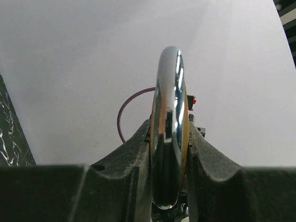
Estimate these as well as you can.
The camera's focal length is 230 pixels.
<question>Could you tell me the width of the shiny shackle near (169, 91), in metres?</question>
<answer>0.018</answer>
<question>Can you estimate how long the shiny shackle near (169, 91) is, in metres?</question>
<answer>0.080</answer>
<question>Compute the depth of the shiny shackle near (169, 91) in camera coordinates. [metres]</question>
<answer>0.105</answer>
